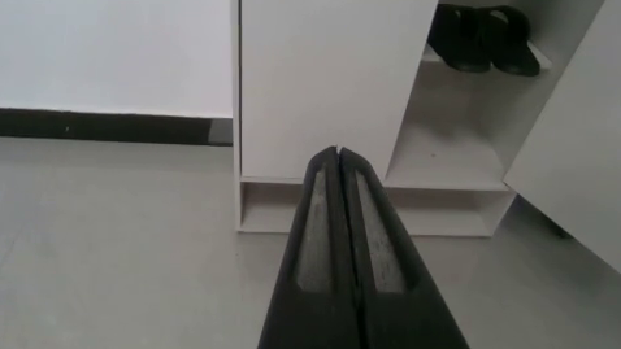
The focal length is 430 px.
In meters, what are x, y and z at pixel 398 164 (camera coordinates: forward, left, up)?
(0.558, -0.114, 0.013)

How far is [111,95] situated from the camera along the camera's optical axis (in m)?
0.629

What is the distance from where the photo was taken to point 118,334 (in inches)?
17.73

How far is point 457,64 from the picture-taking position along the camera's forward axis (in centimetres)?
44.2

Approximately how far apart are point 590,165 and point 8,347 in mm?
638

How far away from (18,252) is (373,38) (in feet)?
1.596

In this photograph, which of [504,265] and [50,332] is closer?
[50,332]

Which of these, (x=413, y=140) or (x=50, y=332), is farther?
(x=413, y=140)

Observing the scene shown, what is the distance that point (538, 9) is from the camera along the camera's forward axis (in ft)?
1.676

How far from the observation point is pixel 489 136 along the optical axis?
0.612 meters

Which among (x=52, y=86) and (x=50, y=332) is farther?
(x=52, y=86)

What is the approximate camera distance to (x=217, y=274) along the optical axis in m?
0.519

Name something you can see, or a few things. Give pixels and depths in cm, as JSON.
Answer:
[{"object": "black slippers", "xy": [486, 38], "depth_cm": 49.1}]

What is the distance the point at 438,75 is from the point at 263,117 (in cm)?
31.1

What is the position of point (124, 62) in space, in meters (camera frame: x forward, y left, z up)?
(0.597, 0.264, 0.158)

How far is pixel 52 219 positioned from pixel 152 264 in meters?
0.159

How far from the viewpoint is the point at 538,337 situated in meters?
0.503

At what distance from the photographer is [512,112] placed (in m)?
0.553
